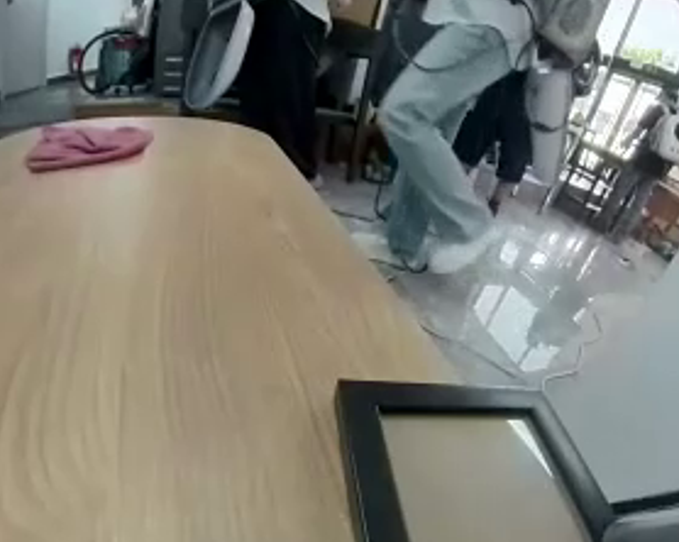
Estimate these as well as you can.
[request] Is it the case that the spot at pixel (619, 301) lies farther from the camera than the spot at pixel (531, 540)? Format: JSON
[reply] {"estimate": true}
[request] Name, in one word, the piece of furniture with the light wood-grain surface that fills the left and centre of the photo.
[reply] Table
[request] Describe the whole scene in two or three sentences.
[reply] A light wood-grain tabletop fills much of the view, with a folded pink cloth near its far edge and a black rectangular frame in the foreground. Beyond the table, several people are standing on a shiny floor with cables running across it, with their heads out of view or hard to make out. Bright windows are in the background on the right.
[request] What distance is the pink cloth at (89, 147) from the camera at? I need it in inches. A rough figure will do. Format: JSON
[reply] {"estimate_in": 17}
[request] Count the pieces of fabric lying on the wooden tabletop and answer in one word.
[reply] One
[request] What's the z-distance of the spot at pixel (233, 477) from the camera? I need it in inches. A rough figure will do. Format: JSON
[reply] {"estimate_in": 5}
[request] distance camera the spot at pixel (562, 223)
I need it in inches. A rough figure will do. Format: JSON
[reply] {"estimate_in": 116}
